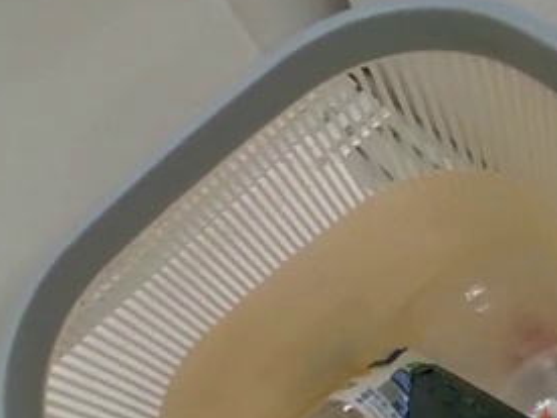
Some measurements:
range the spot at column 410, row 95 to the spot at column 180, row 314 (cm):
14.4
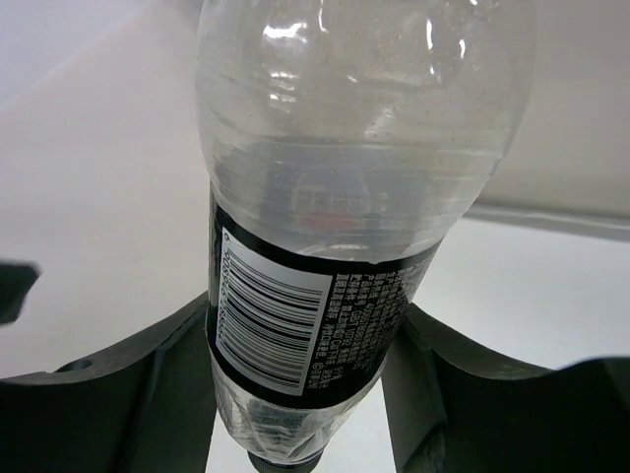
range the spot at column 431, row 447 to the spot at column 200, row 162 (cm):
84.6
